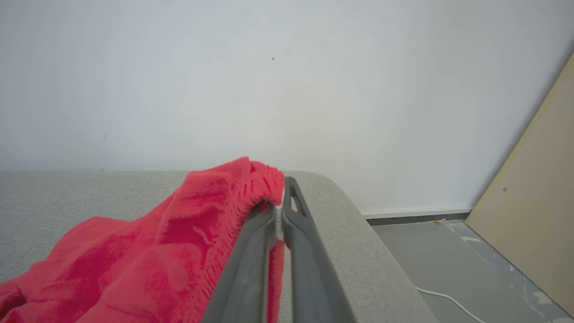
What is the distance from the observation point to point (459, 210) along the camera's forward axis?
3.148 ft

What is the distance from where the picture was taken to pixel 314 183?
41.3 centimetres

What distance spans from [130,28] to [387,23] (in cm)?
57.4

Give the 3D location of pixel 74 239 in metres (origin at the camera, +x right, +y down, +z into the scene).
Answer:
(-0.230, 0.086, 0.231)

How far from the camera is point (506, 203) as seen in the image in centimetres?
77.3

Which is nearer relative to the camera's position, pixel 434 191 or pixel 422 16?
pixel 422 16

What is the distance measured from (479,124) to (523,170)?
21.1cm

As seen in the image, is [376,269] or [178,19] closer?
[376,269]

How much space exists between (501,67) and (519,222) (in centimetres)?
52.9

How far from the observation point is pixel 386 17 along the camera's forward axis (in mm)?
528

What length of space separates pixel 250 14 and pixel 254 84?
14.3 cm

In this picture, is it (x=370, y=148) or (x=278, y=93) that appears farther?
(x=370, y=148)

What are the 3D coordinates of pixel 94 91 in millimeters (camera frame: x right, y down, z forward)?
(-410, -148, 460)

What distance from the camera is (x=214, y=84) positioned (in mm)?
510

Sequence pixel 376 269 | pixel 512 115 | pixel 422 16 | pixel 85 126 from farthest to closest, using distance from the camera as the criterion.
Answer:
pixel 512 115, pixel 422 16, pixel 85 126, pixel 376 269

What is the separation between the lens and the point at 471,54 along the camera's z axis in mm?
624

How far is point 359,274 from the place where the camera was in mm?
255

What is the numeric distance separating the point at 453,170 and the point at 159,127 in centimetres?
102.0

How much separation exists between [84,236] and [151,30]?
401 millimetres

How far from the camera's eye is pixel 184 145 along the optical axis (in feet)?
1.848

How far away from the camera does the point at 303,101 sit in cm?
57.9

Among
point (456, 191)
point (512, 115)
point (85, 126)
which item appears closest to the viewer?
point (85, 126)

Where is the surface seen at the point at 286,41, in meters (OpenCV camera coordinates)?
(0.001, -0.272, 0.502)
